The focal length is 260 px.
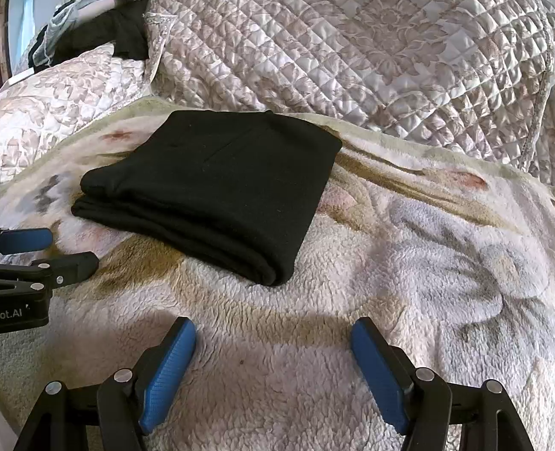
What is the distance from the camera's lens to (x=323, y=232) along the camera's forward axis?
0.172m

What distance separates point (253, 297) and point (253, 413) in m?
0.059

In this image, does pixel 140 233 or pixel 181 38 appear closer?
pixel 140 233

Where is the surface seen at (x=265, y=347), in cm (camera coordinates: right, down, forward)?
(-0.5, 5.2, 10.5)

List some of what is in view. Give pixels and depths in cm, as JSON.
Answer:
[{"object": "pants", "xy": [214, 190], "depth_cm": 14.7}]

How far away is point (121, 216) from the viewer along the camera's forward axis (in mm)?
162

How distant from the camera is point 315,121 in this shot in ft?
1.148

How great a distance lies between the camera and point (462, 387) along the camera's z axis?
0.189 ft

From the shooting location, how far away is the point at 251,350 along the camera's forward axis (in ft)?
0.338

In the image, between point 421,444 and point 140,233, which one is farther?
point 140,233

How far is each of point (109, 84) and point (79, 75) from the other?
7.0cm

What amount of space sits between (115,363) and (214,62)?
1.677ft

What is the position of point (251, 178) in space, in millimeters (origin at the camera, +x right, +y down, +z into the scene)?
(-16, -30, 164)

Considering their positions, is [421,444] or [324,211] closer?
[421,444]

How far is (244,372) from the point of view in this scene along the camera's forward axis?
0.094 meters

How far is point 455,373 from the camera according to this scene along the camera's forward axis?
8.6 cm

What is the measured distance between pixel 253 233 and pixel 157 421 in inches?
3.59

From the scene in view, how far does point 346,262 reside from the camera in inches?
5.92
